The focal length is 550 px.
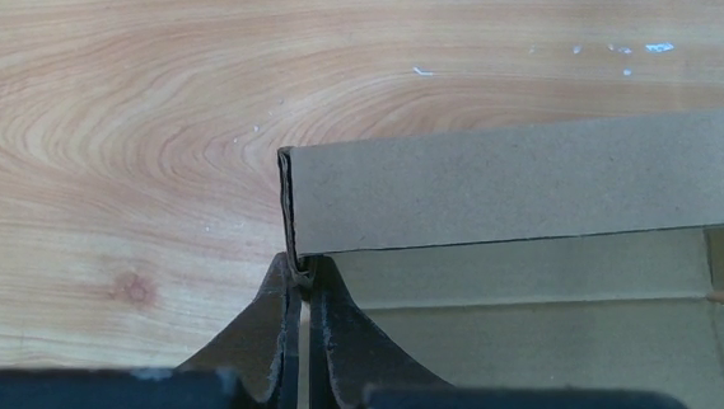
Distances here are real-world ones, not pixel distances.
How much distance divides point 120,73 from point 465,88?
123mm

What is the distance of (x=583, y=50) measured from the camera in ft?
0.64

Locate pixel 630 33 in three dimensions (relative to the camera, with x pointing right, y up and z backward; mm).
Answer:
(90, 58, -194)

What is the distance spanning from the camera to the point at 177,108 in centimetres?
19.1

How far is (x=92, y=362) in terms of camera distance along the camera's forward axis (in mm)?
185

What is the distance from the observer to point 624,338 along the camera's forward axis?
18.3cm

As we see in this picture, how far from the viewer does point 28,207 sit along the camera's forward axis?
18.8 centimetres

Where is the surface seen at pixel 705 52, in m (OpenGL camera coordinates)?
(0.114, 0.051, -0.194)

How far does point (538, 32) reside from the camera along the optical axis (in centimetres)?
19.4

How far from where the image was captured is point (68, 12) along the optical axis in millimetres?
193

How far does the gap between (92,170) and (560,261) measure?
16.4 centimetres

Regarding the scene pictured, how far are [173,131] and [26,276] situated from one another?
0.07 metres

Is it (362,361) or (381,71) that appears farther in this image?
(381,71)

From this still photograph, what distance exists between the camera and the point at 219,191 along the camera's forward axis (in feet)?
0.62

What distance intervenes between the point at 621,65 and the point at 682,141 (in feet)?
0.31

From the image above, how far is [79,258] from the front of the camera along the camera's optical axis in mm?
187

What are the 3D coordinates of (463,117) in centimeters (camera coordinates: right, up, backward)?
(3.4, 3.0, -19.2)

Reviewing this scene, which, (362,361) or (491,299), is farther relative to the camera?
(491,299)

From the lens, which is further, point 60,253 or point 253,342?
point 60,253

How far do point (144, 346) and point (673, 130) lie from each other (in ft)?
0.55

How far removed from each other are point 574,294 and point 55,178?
18.3 cm
